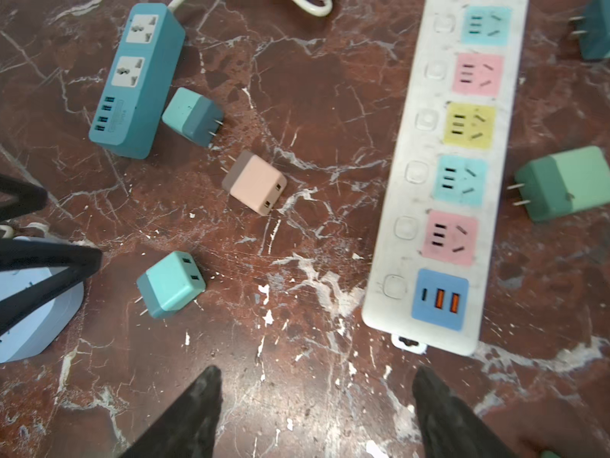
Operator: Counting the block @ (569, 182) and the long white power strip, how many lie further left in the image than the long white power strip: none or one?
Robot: none
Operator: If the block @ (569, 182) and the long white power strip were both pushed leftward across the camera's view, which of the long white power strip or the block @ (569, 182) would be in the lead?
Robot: the long white power strip
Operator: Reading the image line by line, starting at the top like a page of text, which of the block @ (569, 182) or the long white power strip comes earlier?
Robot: the block
